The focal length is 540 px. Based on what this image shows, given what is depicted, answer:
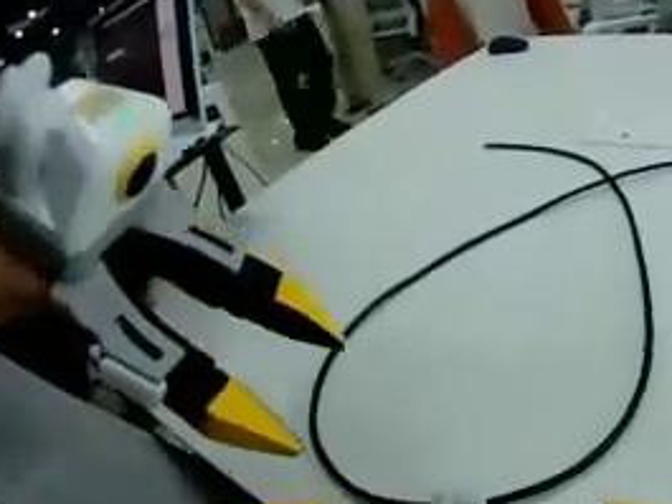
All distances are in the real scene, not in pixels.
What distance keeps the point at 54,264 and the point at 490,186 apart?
0.52 metres

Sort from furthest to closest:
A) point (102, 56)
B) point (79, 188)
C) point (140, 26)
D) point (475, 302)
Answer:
point (102, 56)
point (140, 26)
point (475, 302)
point (79, 188)

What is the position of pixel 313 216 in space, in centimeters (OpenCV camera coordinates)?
(-3.2, -4.8, 72.3)

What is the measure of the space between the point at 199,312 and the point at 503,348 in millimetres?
376

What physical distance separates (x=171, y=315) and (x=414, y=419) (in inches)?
15.16

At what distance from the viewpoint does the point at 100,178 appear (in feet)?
0.61

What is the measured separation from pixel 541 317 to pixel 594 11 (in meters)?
2.35

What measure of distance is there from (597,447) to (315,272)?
0.37 m

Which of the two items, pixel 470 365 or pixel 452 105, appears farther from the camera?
pixel 452 105

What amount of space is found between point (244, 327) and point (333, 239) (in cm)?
16.0

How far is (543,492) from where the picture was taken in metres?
0.28

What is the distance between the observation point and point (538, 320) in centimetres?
40.5

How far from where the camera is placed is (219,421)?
216 millimetres

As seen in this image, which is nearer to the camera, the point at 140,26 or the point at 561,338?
the point at 561,338

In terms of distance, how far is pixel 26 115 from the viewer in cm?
17.4

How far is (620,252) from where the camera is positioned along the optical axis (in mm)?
432

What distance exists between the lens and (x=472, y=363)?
0.40 metres

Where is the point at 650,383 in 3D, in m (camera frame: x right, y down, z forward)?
(0.209, 0.090, 0.309)

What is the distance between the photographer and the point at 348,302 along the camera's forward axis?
0.53 m

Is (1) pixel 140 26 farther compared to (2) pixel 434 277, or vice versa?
(1) pixel 140 26

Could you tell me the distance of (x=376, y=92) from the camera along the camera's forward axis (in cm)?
367.7

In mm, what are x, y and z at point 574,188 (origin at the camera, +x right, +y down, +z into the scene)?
(262, -73, 550)

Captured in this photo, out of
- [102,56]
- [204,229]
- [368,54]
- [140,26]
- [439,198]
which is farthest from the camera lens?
[368,54]
